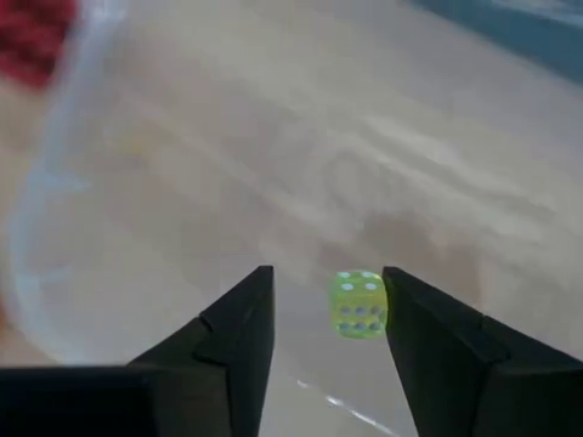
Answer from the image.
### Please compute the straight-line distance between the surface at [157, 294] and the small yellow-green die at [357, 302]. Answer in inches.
Best guess: 8.7 inches.

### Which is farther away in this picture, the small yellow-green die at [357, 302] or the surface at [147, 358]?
The small yellow-green die at [357, 302] is deeper.

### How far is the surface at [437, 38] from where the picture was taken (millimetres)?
The surface at [437, 38] sits about 248 millimetres away.

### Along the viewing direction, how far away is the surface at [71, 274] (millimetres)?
Roughly 311 millimetres from the viewpoint.

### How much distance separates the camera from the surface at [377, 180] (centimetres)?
That's 25.5 centimetres.

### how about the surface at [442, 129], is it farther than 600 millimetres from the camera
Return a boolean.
false

